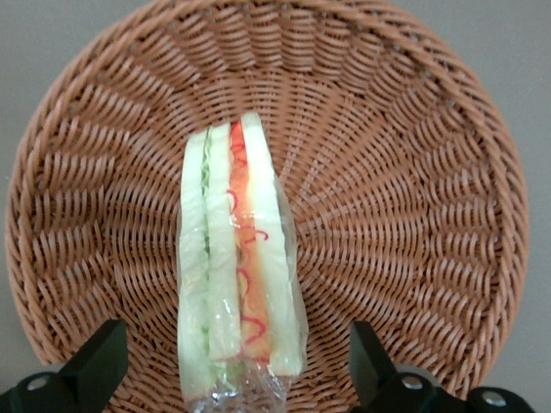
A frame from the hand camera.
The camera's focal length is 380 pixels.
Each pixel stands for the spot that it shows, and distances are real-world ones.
Going straight from the spot at <32, 372> to the spot at <97, 167> covers 6.4 inches.
Between the spot at <446, 26> and the spot at <212, 24>, the distance is 6.3 inches.
In the depth comparison of the spot at <446, 26> and the spot at <212, 24>, the closer one is the spot at <212, 24>.
The 3D distance between the spot at <381, 54> and the spot at <206, 289> comes to 6.3 inches.
From the viewpoint of this photo, the spot at <206, 289> is 6.0 inches away.
The extra depth of the spot at <32, 372> over the spot at <381, 54> is 2.3 inches.
The distance from the camera to the spot at <97, 167> comes out to 9.4 inches.
The spot at <164, 211> sits 9.9 inches from the camera.
